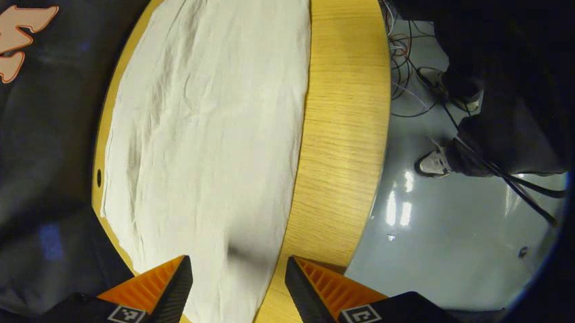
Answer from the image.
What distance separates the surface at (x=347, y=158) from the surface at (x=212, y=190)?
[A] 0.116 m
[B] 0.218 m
A

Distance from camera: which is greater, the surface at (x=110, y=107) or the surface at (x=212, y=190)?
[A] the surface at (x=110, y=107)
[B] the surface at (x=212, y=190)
A

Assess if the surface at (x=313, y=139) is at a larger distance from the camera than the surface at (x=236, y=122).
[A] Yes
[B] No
B

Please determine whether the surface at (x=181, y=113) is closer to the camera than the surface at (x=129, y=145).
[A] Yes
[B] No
A

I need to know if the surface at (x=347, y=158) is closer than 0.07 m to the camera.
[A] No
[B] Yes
A

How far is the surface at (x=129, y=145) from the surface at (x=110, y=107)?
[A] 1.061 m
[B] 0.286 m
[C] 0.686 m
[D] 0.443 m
B

